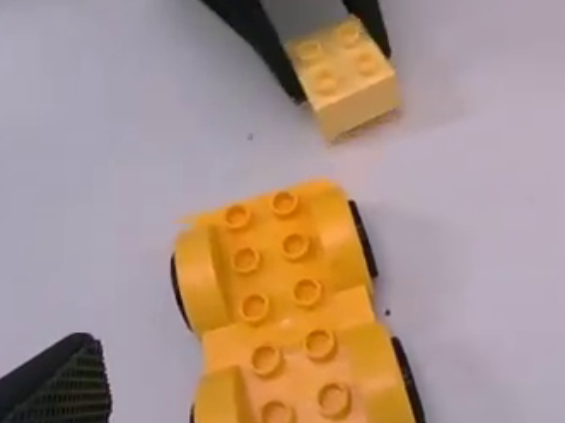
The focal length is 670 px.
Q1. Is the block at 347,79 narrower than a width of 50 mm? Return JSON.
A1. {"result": true}

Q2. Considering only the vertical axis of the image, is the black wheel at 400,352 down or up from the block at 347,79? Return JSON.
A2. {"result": "down"}

